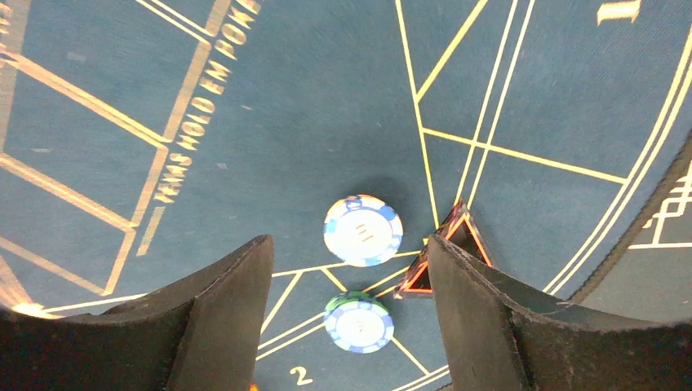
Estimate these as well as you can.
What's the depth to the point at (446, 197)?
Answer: Approx. 0.192 metres.
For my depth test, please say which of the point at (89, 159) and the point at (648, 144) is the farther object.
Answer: The point at (89, 159).
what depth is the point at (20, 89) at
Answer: Approx. 0.189 metres.
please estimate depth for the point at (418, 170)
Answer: Approx. 0.188 metres.
